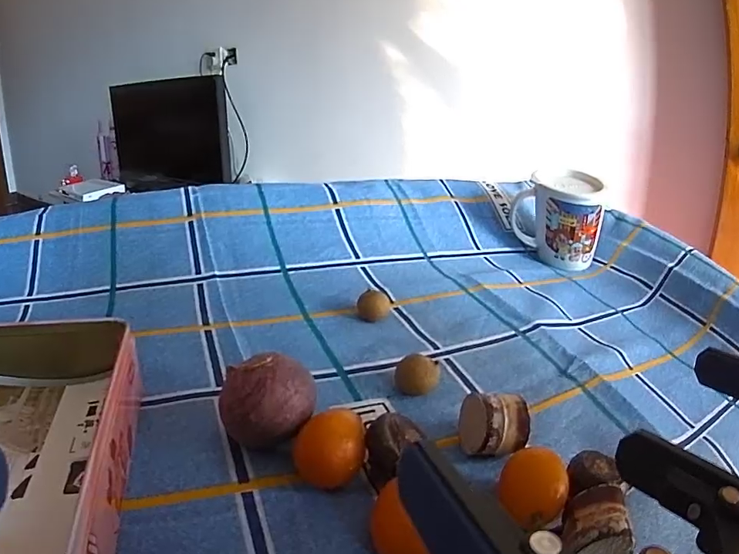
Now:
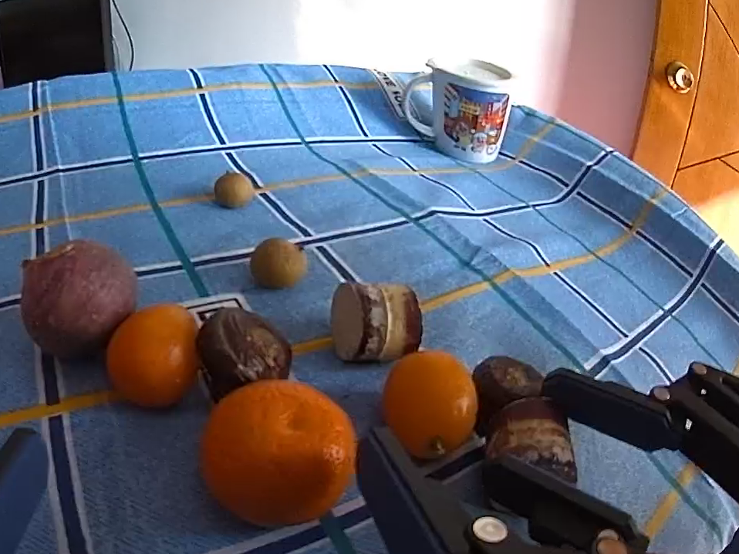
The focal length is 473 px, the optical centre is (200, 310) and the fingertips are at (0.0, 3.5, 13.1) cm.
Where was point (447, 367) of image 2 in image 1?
[548, 458]
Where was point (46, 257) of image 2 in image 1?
[246, 365]
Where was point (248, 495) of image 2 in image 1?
[400, 553]
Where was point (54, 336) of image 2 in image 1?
[250, 430]
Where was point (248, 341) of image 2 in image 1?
[405, 439]
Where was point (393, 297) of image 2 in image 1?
[509, 405]
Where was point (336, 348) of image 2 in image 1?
[462, 445]
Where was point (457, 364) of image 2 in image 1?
[555, 457]
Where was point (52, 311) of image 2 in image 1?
[253, 410]
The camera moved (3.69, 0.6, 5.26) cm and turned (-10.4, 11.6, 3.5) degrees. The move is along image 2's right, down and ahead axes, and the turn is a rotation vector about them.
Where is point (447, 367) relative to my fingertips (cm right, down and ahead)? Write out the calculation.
In image 1: (548, 458)
Lens distortion: too large to triangulate
Depth by eye: about 14.9 cm
Right of the camera: about 8.7 cm
Down from the camera: about 2.0 cm
Offset = (right, down, depth) - fingertips = (8.7, 2.0, 14.9) - (0.0, 3.5, 13.1) = (8.7, -1.5, 1.8) cm
Would the fingertips close on that exact spot? no
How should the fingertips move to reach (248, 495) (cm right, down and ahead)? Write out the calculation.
In image 1: (400, 553)
Lens distortion: too large to triangulate
Depth by eye: about 12.3 cm
Right of the camera: about 1.3 cm
Down from the camera: about 5.1 cm
Offset = (right, down, depth) - fingertips = (1.3, 5.1, 12.3) - (0.0, 3.5, 13.1) = (1.3, 1.6, -0.8) cm
Would the fingertips close on that exact spot? maybe
